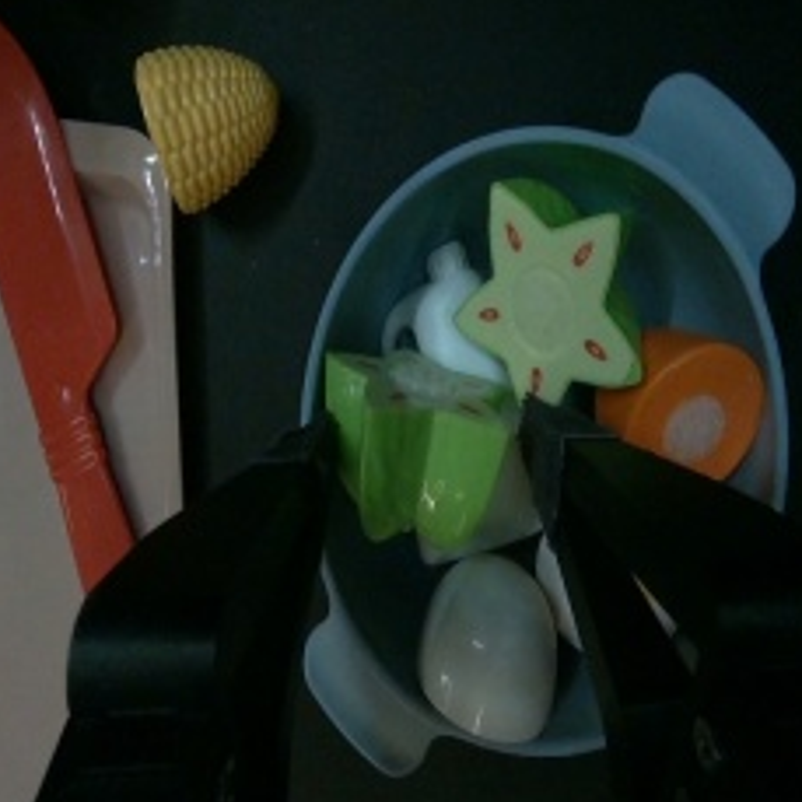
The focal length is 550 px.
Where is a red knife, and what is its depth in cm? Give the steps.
Location: (61, 271)
Edges: (1, 298), (98, 270)
Apparent size = √((98 - 1)² + (298 - 270)²) = 101 px
True size ≈ 3.7 cm
Distance from the camera = focal length · true size / apparent size = 550 · 3.7 / 101 = 20.1 cm
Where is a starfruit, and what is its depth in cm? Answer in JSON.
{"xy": [548, 288], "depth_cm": 13.9}
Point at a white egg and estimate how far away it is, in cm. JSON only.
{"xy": [485, 639], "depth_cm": 13.6}
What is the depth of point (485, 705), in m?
0.136
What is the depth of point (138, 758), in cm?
6.7
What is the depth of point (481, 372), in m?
0.150
